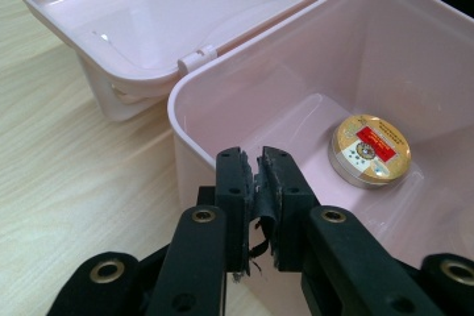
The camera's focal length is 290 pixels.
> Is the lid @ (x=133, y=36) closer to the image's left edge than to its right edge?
yes
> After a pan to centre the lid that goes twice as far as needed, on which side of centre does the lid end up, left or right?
right
